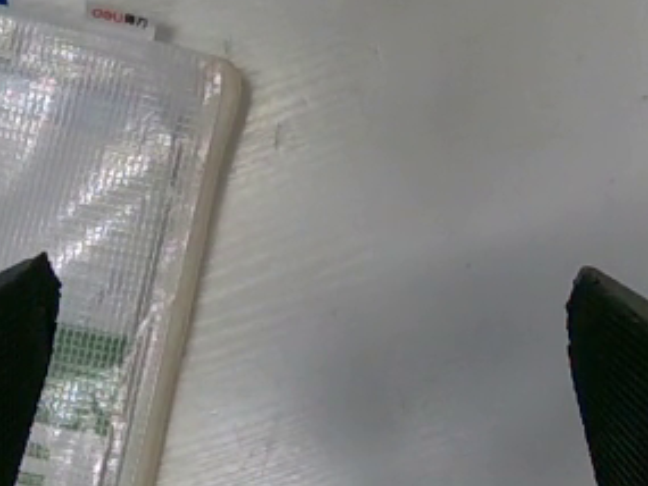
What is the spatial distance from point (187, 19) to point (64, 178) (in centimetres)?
7.6

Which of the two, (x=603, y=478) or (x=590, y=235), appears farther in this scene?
(x=590, y=235)

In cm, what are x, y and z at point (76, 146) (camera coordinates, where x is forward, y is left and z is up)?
(32.3, 9.0, 3.5)

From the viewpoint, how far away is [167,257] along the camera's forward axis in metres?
0.330

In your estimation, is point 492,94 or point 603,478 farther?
point 492,94

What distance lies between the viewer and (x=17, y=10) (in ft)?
1.107

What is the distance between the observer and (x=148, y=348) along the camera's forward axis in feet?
1.094

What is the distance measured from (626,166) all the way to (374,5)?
0.115 meters

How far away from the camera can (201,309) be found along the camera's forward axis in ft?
1.125

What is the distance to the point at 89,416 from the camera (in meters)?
0.335

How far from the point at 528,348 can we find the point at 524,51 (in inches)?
4.48

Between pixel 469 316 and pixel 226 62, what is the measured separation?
132 millimetres

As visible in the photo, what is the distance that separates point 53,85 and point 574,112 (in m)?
0.195

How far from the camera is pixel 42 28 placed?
1.049 ft

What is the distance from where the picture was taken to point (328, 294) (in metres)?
0.342

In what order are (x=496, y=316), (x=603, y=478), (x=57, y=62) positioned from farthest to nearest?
(x=496, y=316) > (x=57, y=62) > (x=603, y=478)

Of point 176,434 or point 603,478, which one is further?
point 176,434

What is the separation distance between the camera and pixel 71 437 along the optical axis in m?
0.335

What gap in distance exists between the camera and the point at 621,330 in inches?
4.72

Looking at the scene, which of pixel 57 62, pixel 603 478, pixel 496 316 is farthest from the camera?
pixel 496 316

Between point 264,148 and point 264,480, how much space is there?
126 mm

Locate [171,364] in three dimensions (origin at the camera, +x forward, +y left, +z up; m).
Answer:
(0.341, 0.057, -0.045)

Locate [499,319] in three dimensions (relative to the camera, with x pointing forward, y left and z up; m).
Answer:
(0.341, -0.067, -0.029)
